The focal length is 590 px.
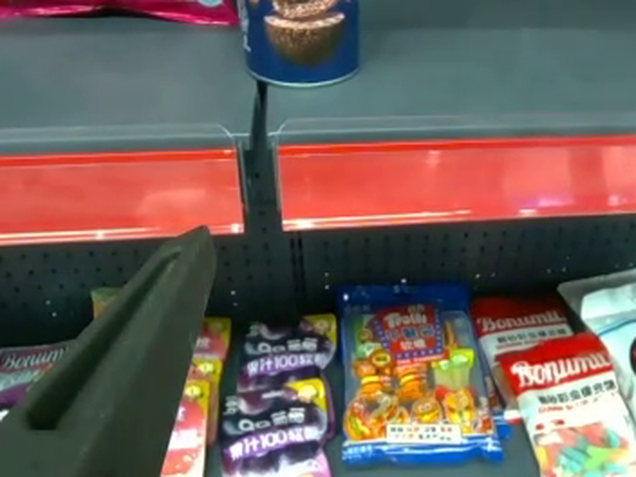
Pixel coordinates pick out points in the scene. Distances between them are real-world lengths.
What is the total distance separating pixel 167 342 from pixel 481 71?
0.291 metres

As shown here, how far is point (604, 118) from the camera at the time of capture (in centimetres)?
28.6

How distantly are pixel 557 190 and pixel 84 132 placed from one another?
225mm

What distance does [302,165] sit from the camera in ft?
0.928

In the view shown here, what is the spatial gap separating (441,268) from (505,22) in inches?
14.89

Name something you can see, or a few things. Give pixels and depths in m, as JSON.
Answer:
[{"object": "candy packets", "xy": [405, 376], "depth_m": 0.629}]

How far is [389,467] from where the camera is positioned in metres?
0.575

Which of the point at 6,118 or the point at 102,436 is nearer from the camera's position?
the point at 102,436

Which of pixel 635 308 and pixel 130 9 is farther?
pixel 635 308

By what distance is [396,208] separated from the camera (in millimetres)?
288

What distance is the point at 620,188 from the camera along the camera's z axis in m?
0.285

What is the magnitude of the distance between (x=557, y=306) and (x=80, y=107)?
60.1cm

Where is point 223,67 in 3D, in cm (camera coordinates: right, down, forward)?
(-5.3, -9.7, 35.5)

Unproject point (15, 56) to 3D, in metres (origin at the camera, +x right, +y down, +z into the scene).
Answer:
(-0.171, -0.103, 0.373)

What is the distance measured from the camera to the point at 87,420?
8.1cm

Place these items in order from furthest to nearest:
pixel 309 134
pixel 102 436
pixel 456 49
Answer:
pixel 456 49
pixel 309 134
pixel 102 436

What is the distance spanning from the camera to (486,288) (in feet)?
2.518

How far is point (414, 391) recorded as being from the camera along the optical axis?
61.4cm
